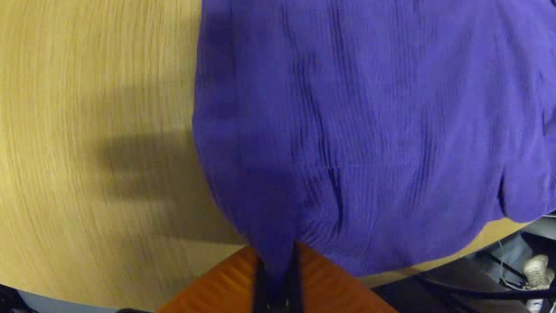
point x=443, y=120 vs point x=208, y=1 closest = point x=208, y=1
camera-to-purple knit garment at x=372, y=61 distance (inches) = 6.6
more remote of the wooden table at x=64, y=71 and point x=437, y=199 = point x=437, y=199
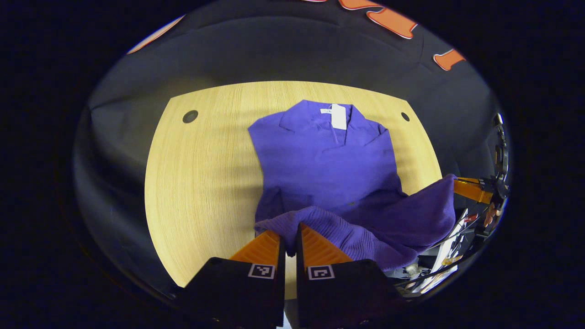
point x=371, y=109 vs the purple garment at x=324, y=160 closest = purple garment at x=324, y=160
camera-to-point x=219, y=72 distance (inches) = 13.4
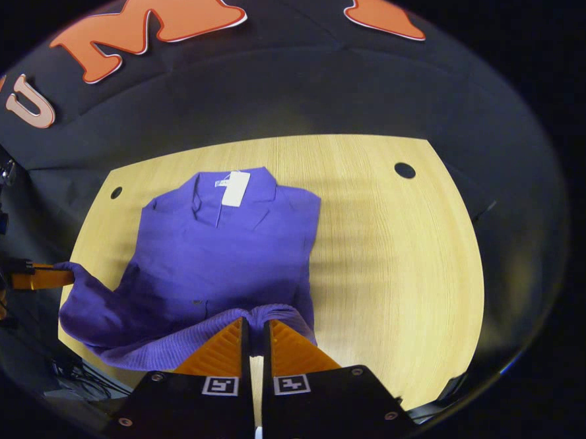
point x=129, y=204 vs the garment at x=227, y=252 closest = garment at x=227, y=252
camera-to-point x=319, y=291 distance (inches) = 13.2
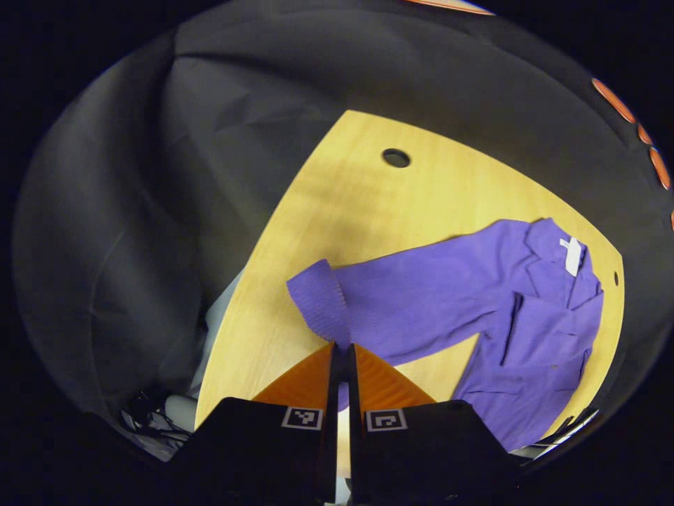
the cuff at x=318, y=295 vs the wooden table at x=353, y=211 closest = cuff
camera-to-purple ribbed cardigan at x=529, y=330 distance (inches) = 9.7
